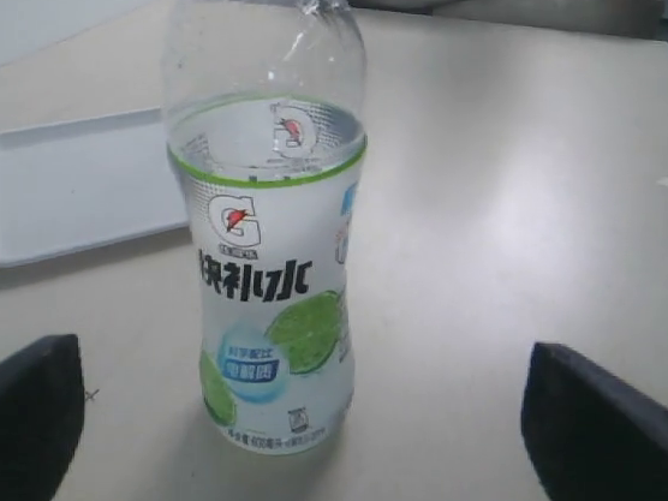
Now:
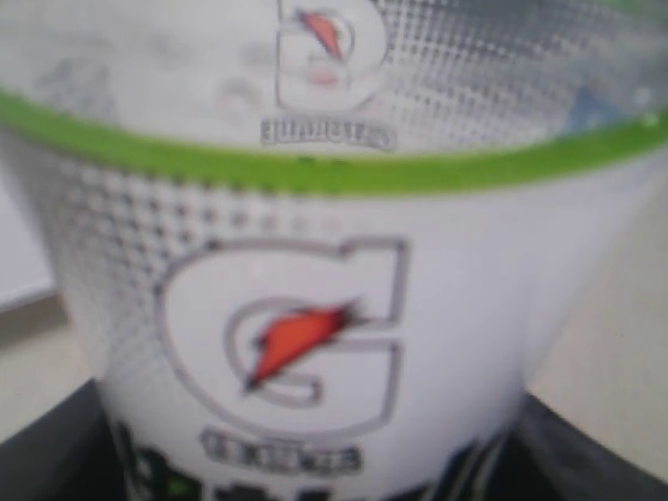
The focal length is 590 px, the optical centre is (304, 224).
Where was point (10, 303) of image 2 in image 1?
[123, 240]
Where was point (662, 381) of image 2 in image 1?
[493, 315]
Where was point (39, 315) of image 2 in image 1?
[138, 248]
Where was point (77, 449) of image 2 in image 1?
on the gripper
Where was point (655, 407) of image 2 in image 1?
[480, 327]
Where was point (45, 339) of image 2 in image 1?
[141, 261]
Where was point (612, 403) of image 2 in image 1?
[455, 322]
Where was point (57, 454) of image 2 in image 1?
on the gripper
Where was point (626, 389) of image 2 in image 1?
[467, 316]
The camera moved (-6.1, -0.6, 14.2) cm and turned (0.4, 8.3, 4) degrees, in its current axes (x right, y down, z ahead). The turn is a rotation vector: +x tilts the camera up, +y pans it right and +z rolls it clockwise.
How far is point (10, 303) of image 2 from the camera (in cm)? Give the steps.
In image 1: (123, 240)
Lens distortion: small
Without the rotation = (123, 240) rotated by (-0.4, -8.3, -4) degrees = (26, 262)
Shift in y = 262 − 303 = -41 px
Pixels from centre = 262 − 224 = 38 px
Depth = (focal length × move down − pixels from centre × move ahead) ÷ shift = (590 × (-0.6) − 38 × 14.2) ÷ (-41) = (-354 − 539.6) ÷ (-41) = -893.6 ÷ (-41) = 21.8 cm
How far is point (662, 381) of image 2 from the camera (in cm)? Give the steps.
In image 1: (493, 315)
Lens distortion: small
Without the rotation = (493, 315) rotated by (-0.4, -8.3, -4) degrees = (408, 306)
Shift in x = 408 − 662 = -254 px
Pixels from centre = 408 − 304 = 104 px
Depth = (focal length × move right − pixels from centre × move ahead) ÷ shift = (590 × (-6.1) − 104 × 14.2) ÷ (-254) = (-3599 − 1476.8) ÷ (-254) = -5075.8 ÷ (-254) = 20.0 cm
